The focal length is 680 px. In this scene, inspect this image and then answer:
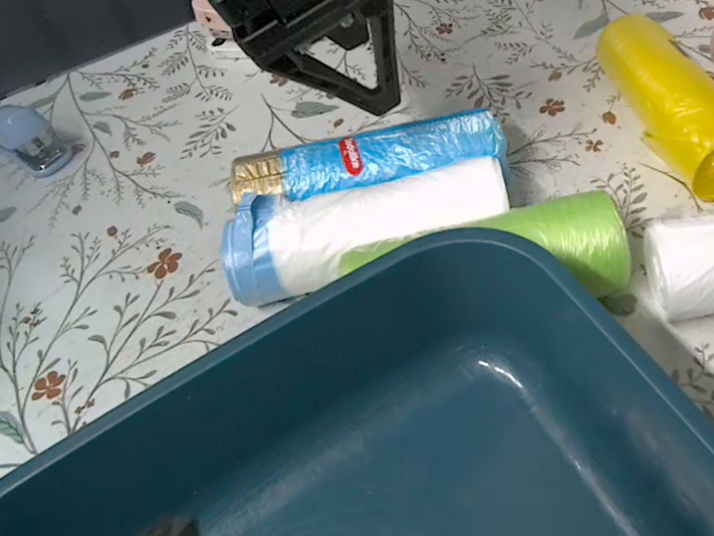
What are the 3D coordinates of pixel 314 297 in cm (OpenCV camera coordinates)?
(-1.3, 1.0, 28.1)

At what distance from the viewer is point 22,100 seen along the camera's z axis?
0.594m

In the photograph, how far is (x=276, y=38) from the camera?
29.0 cm

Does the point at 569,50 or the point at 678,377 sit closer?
the point at 678,377

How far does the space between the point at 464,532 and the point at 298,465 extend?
0.248ft

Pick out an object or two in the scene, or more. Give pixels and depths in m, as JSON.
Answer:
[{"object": "storage box", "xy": [440, 264], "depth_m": 0.284}]

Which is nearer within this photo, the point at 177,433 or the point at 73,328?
the point at 177,433

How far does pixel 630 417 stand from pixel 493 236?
85mm

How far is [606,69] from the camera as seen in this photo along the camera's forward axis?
0.405m

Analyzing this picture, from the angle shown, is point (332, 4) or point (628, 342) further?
point (332, 4)

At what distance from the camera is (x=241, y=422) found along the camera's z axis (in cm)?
29.4

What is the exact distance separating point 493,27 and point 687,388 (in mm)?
311

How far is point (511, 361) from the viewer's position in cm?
31.0

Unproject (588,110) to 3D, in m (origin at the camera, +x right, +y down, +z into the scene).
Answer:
(0.151, -0.096, 0.417)

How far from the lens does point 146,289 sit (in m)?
0.429

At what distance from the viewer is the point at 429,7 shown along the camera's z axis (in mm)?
538

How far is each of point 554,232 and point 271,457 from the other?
148 mm

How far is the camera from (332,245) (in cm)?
34.2
